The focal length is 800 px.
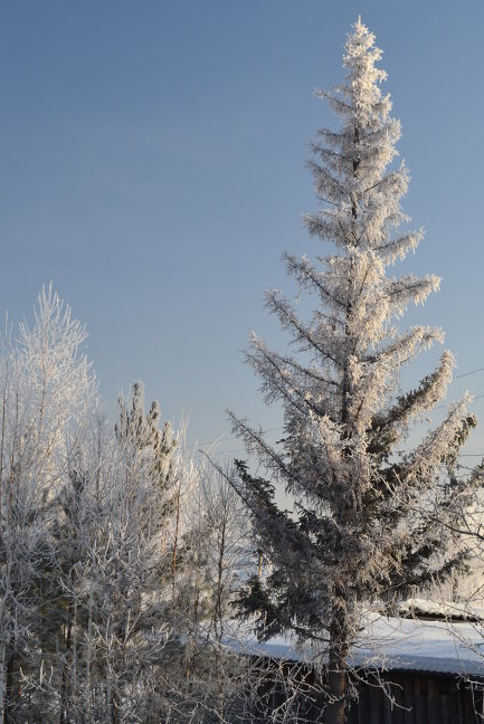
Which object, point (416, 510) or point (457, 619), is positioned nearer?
point (416, 510)

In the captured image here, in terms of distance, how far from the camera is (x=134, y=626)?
17.4 meters

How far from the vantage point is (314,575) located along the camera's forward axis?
14.5 m

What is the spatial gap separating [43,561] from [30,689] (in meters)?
2.97

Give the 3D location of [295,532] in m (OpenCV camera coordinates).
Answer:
(1.01, 3.21, 15.12)

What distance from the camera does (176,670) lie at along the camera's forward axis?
18200mm

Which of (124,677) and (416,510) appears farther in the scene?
(124,677)

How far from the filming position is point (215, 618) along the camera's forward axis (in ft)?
58.3

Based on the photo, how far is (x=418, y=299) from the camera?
16044 millimetres

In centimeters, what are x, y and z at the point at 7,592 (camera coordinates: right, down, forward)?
(-528, 520, 1821)

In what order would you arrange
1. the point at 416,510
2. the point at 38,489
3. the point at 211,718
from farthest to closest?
the point at 38,489
the point at 211,718
the point at 416,510

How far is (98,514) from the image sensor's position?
18816mm

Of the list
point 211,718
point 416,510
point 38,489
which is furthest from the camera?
point 38,489

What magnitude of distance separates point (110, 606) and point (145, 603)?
1.74m

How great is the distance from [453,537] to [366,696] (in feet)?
16.1

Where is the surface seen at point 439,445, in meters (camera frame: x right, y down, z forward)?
(3.66, 1.54, 14.81)

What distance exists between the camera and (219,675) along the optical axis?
17.0m

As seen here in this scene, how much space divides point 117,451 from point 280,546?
6449mm

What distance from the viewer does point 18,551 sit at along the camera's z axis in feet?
62.7

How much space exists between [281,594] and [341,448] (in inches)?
129

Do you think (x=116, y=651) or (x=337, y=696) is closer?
(x=337, y=696)

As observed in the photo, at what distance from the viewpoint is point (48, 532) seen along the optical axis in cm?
1984

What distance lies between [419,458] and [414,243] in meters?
4.53
